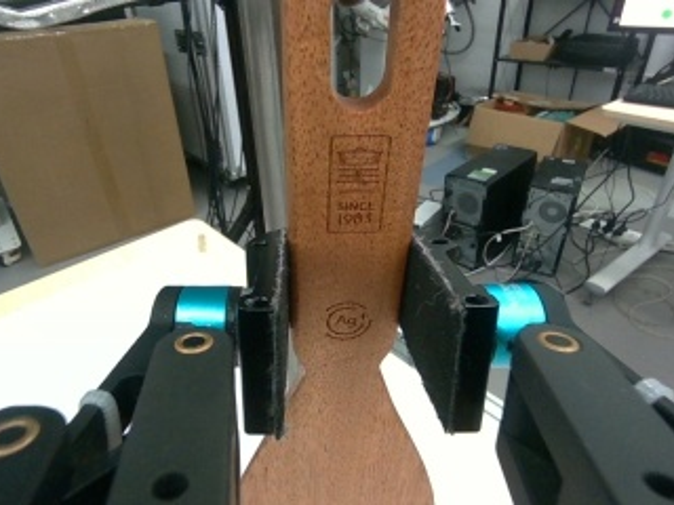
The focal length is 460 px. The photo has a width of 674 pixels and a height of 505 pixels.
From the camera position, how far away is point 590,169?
2.538m

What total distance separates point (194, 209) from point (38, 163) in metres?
0.735

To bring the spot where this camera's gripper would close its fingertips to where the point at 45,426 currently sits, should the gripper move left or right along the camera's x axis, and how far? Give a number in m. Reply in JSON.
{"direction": "left", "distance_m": 0.033}

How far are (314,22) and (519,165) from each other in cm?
182.5

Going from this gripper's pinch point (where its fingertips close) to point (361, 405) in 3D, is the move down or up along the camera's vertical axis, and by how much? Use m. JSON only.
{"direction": "down", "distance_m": 0.030}

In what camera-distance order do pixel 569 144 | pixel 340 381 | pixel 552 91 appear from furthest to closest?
pixel 552 91, pixel 569 144, pixel 340 381

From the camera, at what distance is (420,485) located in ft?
0.390

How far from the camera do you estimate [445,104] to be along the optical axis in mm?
3219

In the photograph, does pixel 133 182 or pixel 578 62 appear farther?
pixel 578 62

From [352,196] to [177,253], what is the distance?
2.305 feet

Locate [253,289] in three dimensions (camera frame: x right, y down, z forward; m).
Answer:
(-0.014, 0.006, 0.077)

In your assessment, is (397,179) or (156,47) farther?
(156,47)

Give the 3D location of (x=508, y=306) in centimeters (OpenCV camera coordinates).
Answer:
(2.9, 0.9, 8.1)

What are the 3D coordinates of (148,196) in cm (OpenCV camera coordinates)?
(-86.9, -25.8, 204.5)

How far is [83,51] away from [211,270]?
145.7 cm

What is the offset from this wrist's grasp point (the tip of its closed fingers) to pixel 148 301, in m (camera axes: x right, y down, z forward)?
(-0.267, 0.064, 0.516)

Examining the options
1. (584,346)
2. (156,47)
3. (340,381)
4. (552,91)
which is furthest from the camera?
(552,91)

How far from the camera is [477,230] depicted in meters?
1.709

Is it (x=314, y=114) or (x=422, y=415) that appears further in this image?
(x=422, y=415)

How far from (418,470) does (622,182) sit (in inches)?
106.74

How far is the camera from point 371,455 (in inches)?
4.47

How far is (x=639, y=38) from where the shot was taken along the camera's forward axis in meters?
2.453

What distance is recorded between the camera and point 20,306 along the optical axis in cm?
62.7

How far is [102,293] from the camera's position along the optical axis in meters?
0.648

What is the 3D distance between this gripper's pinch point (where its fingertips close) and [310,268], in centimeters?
2.1

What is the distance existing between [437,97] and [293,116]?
334.0 cm

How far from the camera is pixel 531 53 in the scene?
2.841 meters
